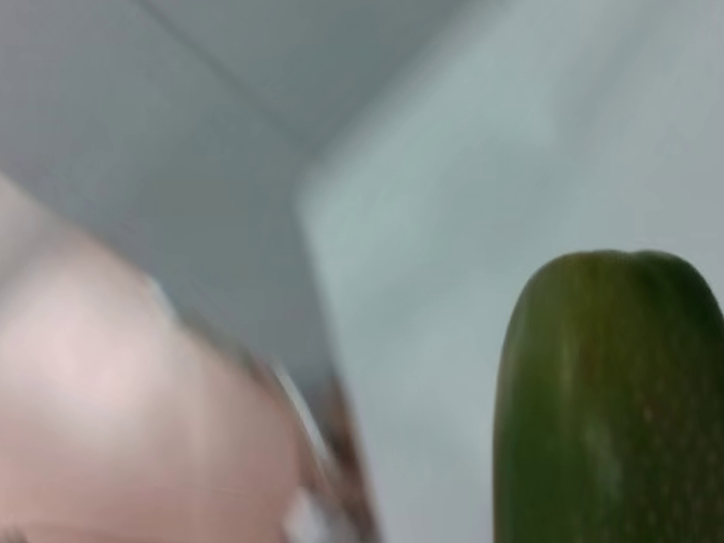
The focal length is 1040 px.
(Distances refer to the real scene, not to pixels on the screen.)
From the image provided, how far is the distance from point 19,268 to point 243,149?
2.03 metres

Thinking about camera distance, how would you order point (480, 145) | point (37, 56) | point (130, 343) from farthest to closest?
point (130, 343) > point (37, 56) > point (480, 145)

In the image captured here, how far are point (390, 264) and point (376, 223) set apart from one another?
63mm

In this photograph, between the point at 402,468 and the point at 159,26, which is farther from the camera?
the point at 159,26

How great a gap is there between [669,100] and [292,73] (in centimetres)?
105.4

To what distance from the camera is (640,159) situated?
1.953 ft

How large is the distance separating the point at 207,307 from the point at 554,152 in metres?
1.24

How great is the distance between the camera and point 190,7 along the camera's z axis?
1533 millimetres

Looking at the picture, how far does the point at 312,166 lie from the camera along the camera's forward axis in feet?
5.57

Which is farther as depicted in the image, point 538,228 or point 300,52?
point 300,52

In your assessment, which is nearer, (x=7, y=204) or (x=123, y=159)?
(x=123, y=159)

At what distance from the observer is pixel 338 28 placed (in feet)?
5.15

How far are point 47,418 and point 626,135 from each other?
2.77 m

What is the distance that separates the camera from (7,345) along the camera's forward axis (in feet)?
11.24

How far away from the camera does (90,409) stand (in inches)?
116.89

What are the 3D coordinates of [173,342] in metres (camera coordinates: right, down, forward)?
(-0.520, 0.195, 2.886)

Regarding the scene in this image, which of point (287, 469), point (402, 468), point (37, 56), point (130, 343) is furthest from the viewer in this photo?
point (130, 343)

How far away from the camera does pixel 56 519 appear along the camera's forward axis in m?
2.67

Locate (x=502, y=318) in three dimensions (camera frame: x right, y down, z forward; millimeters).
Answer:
(80, 27, 594)

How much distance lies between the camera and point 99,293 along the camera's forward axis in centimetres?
332.9

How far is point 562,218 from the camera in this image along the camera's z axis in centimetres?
61.3

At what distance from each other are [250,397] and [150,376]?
54.5cm

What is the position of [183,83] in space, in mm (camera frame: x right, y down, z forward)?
(-274, -289, 1599)
